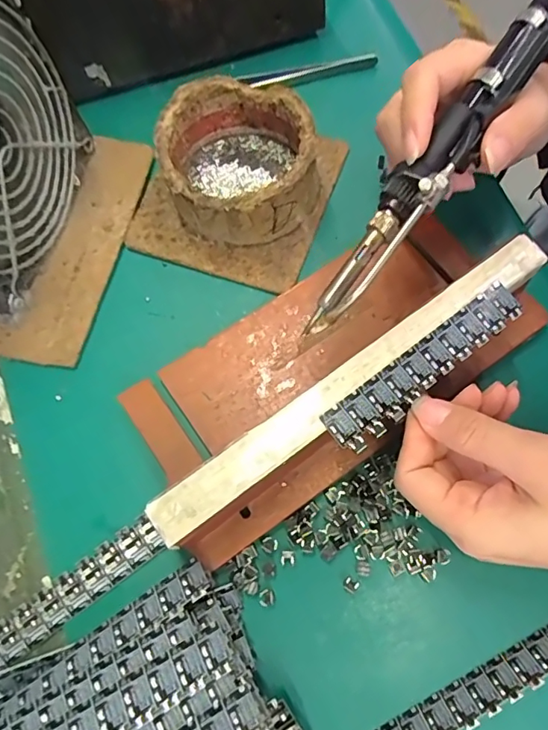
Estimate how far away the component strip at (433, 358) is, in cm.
23.4
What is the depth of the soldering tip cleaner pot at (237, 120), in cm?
28.2
